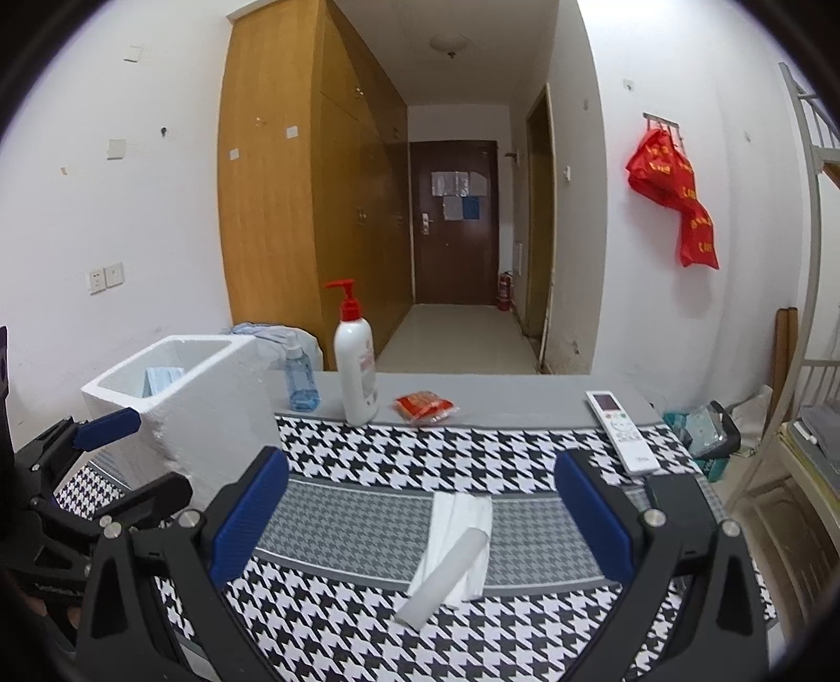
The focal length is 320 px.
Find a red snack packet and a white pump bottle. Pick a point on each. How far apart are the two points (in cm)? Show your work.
Red snack packet: at (426, 407), depth: about 43.6 cm
White pump bottle: at (357, 368), depth: about 40.8 cm
Gap across the image: about 10.4 cm
Depth gap = 43.6 - 40.8 = 2.8 cm
Total distance = sqrt(gap across the image^2 + depth gap^2) = sqrt(10.4^2 + 2.8^2) = 10.8 cm
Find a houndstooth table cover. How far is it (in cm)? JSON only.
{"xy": [368, 451], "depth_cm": 39.0}
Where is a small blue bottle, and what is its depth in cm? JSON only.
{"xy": [301, 381], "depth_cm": 46.4}
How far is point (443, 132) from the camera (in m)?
3.128
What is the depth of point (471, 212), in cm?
347.3
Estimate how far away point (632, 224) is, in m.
1.017
